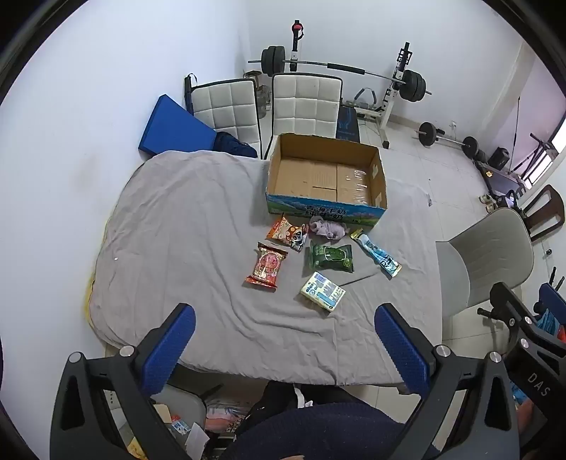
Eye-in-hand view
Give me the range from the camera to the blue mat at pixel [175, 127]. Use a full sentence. The distance between the lens and the blue mat at pixel [175, 127] is 809 mm.
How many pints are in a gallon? There are eight pints in a gallon.
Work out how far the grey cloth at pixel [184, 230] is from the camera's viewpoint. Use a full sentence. From the viewpoint of this photo, the grey cloth at pixel [184, 230] is 593 mm away.
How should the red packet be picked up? Grip it gently by its sides so the contents don't get crushed.
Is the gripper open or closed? The grippers are open
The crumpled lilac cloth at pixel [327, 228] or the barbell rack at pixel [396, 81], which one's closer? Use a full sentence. In this photo, of the barbell rack at pixel [396, 81] and the crumpled lilac cloth at pixel [327, 228], the one closer to the camera is the crumpled lilac cloth.
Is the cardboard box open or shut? Open
